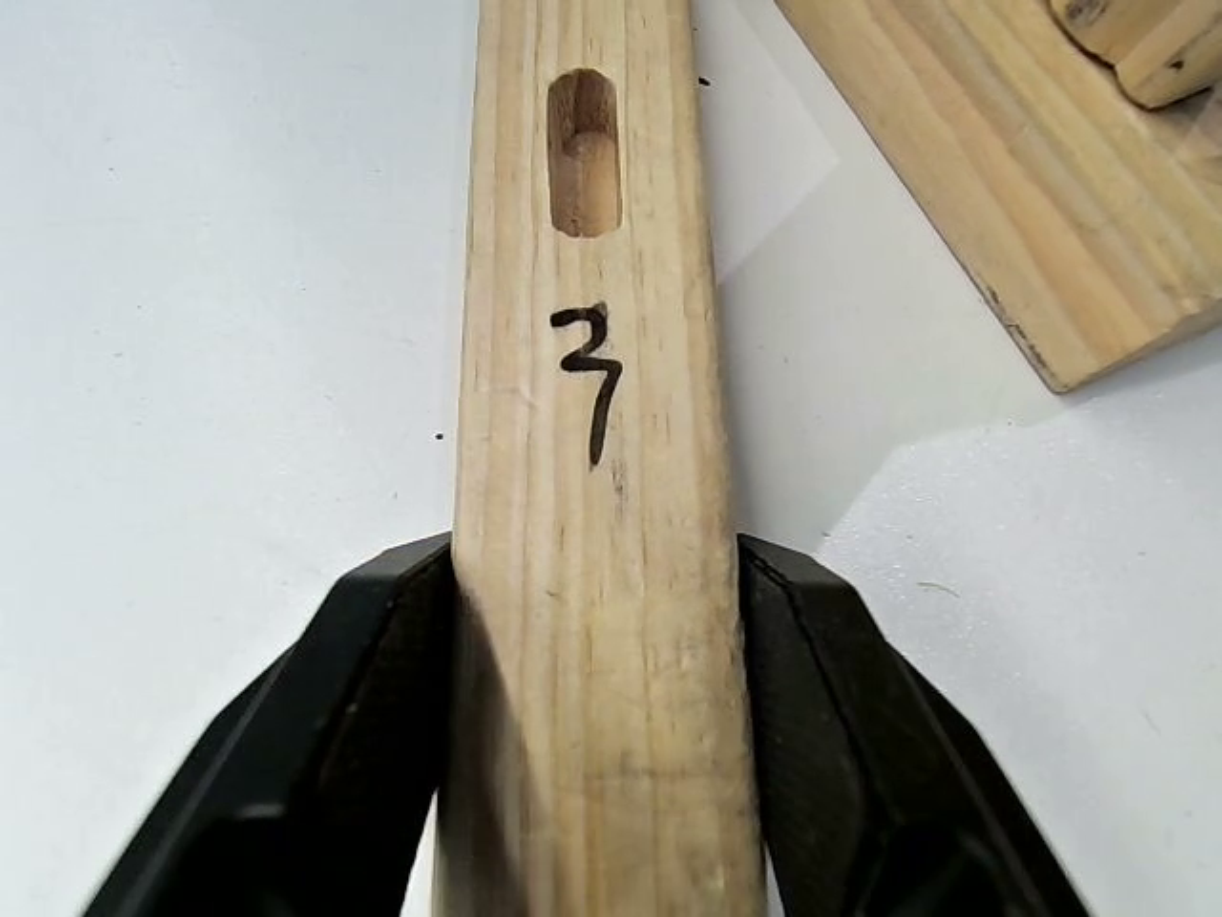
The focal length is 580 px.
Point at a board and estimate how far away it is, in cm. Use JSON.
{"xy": [600, 788], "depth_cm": 6.9}
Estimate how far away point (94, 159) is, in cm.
13.3
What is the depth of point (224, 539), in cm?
10.7
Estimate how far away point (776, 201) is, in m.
0.120
